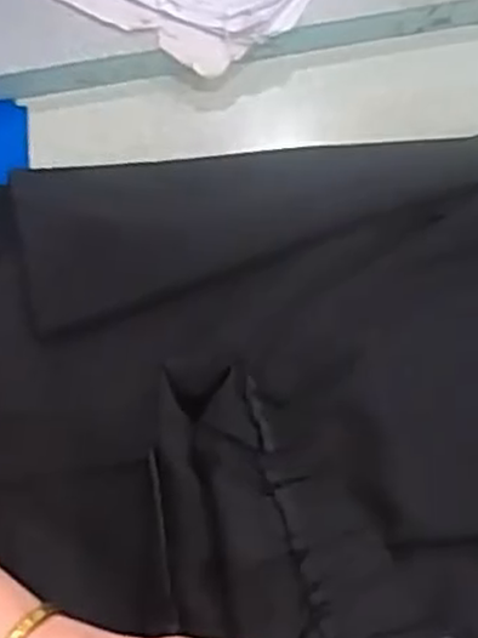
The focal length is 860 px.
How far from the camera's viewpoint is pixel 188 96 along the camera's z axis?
0.67 meters

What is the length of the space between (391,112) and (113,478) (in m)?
0.38

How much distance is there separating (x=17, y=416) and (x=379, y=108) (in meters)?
0.37

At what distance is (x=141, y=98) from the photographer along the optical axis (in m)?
0.68

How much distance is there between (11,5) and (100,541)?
465 mm

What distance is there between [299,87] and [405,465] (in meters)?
0.34

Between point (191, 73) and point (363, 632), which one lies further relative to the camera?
point (191, 73)

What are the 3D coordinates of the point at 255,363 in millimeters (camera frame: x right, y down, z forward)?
(10, 26, 515)

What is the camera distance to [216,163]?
2.057 ft

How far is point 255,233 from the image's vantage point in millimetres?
566

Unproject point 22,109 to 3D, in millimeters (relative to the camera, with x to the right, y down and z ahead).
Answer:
(-169, -165, 681)

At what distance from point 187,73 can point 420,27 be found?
7.68 inches

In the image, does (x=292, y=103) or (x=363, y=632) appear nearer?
(x=363, y=632)

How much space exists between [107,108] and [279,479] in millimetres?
367

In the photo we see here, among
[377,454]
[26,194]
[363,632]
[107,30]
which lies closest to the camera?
[363,632]

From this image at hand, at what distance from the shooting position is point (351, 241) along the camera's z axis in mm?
544

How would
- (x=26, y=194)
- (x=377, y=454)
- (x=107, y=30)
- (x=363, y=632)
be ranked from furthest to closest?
(x=107, y=30) → (x=26, y=194) → (x=377, y=454) → (x=363, y=632)

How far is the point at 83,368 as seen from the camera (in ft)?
1.79

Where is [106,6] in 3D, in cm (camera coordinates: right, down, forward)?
(-10.8, -25.5, 69.5)

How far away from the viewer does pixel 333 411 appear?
0.48 m

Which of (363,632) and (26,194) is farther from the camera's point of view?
(26,194)

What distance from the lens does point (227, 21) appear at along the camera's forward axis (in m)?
0.66

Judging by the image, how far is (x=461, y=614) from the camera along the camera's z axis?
1.392ft
